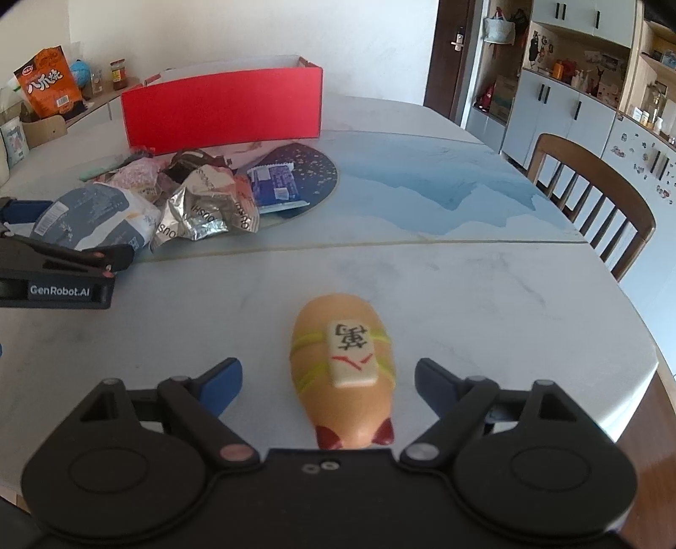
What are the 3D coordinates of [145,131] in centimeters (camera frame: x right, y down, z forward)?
(-25.6, -21.8, 34.1)

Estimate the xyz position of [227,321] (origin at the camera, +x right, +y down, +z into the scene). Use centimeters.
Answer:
(-6.4, 2.1, 18.9)

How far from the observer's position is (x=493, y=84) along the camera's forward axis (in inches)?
83.79

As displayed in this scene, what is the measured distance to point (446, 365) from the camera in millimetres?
176

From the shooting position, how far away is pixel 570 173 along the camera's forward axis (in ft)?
5.163

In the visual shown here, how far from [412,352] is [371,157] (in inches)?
11.29

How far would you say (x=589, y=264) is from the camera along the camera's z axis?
0.871 feet

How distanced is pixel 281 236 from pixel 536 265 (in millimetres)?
236

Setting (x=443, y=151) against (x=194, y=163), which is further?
(x=443, y=151)

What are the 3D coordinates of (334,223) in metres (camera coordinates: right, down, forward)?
(0.004, -0.056, 0.268)

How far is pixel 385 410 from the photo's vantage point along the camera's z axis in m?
0.120

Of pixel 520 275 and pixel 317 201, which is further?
pixel 317 201

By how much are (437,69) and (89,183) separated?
10.649ft

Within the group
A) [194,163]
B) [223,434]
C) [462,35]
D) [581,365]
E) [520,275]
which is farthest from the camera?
[462,35]

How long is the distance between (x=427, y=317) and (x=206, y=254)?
170 mm

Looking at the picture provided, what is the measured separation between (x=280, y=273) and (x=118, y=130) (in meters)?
0.601

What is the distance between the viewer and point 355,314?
0.140m

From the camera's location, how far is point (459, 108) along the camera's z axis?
8.547 feet

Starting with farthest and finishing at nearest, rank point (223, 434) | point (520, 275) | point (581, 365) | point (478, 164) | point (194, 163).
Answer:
1. point (478, 164)
2. point (194, 163)
3. point (520, 275)
4. point (581, 365)
5. point (223, 434)

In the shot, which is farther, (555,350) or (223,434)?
(555,350)

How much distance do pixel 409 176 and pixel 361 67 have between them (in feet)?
3.668

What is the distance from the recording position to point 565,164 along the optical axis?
2.158 ft

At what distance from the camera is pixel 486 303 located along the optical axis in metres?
0.213
